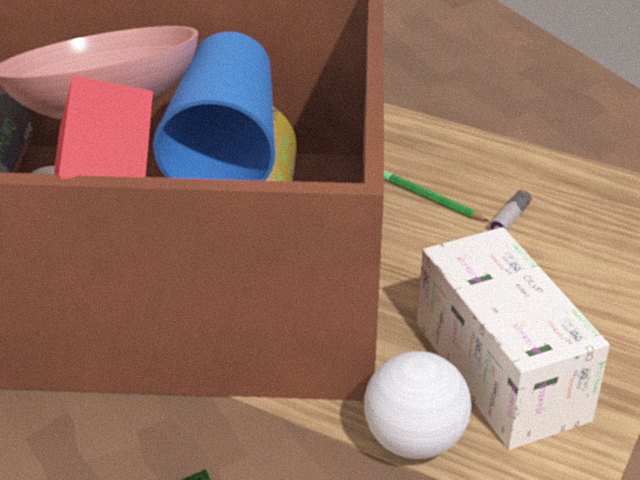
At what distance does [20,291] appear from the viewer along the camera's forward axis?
72.2 centimetres

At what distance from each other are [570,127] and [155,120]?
372 mm

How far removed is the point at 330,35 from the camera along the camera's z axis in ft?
3.033

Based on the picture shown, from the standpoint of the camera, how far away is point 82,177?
2.220 feet

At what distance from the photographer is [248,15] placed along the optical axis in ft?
3.008

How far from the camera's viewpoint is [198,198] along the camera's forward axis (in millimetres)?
671

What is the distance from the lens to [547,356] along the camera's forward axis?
70.3 cm

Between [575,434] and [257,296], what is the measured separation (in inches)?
8.91

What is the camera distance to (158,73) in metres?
0.789

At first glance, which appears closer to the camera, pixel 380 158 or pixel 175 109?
pixel 380 158

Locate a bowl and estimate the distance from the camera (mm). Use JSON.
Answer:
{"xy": [96, 55], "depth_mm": 897}

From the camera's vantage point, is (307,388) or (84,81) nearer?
(84,81)

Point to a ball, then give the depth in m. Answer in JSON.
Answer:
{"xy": [417, 405], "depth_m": 0.688}

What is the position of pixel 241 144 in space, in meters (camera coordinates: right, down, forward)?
(-0.057, -0.070, 0.837)

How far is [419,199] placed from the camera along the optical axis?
95.0 cm

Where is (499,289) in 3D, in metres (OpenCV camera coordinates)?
(0.117, 0.032, 0.752)

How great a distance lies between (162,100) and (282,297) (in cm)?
31.6

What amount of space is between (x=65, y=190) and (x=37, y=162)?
1.075 feet
